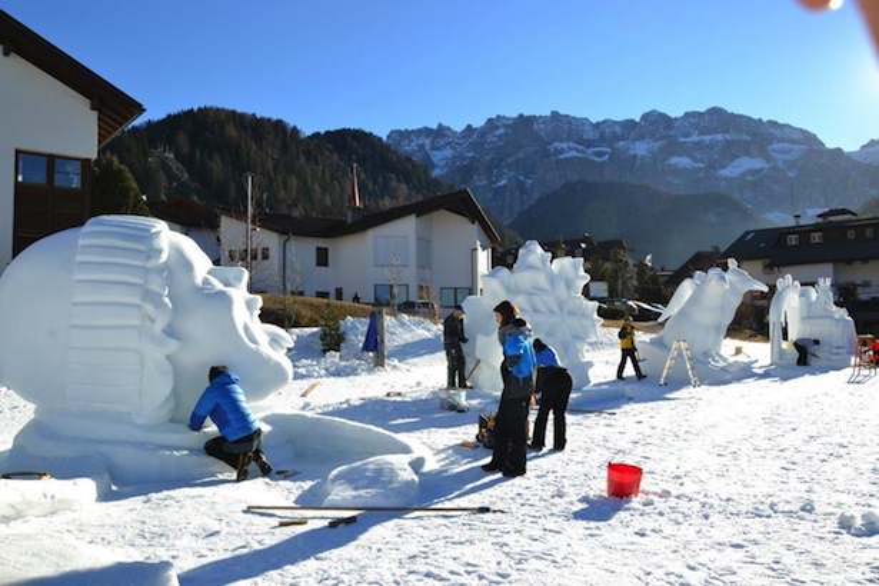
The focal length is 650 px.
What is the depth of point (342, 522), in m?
4.828
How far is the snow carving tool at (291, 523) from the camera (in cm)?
480.1
